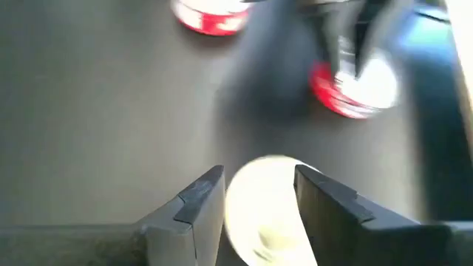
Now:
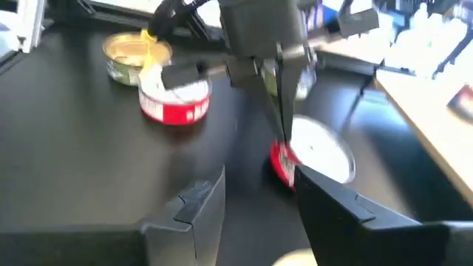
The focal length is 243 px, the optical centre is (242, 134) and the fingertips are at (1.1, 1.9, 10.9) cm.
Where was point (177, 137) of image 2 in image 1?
[211, 46]
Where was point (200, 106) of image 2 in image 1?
[240, 16]
